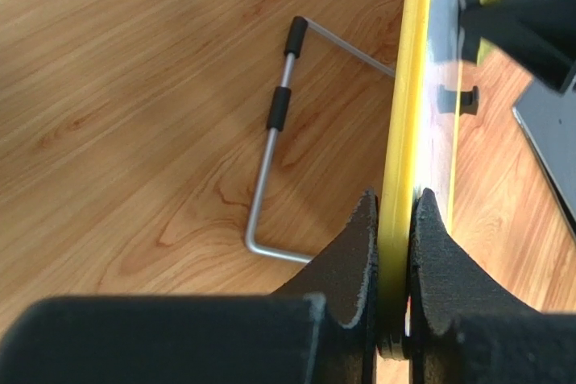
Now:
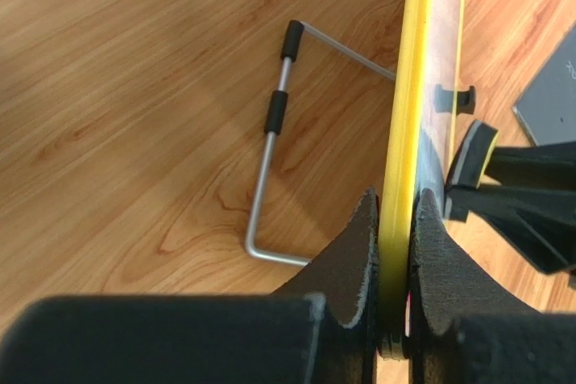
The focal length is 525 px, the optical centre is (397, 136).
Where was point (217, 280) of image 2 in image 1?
[216, 274]
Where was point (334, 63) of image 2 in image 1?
[336, 59]
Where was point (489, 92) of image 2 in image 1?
[489, 92]
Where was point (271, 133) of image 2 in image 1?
[274, 129]
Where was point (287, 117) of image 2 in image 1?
[289, 113]
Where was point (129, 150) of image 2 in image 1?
[129, 140]
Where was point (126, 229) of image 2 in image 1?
[125, 221]
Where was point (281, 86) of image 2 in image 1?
[284, 82]
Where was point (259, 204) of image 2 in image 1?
[259, 198]
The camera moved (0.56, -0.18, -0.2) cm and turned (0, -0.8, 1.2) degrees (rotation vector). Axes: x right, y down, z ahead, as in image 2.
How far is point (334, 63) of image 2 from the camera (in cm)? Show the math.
Match in image 1: (336, 59)
Lens distortion: small
With the camera's turn undone = (336, 59) rotated by (0, 0.8, -1.2) degrees = (342, 60)
Disparity in x = 342 - 334 = 8 px, too small to triangulate
Depth by eye ≈ 36.6 cm
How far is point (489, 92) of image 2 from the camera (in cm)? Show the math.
Match in image 1: (489, 92)
Lens distortion: small
With the camera's turn undone = (489, 92) rotated by (0, 0.8, -1.2) degrees = (496, 90)
Disparity in x = 496 - 489 = 7 px, too small to triangulate
Depth by eye ≈ 50.6 cm
